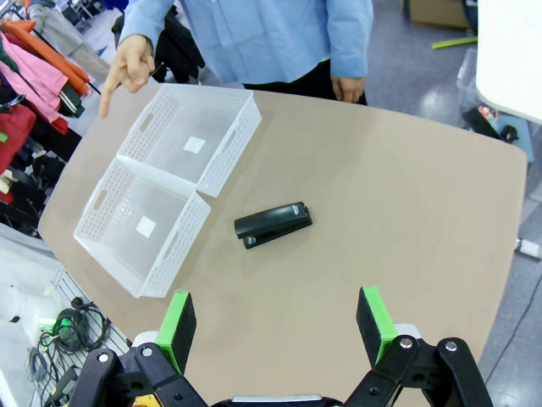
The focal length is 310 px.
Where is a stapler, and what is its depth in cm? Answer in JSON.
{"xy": [273, 224], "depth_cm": 46.3}
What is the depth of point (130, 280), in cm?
52.7
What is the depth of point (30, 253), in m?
1.70
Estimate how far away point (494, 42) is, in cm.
49.1
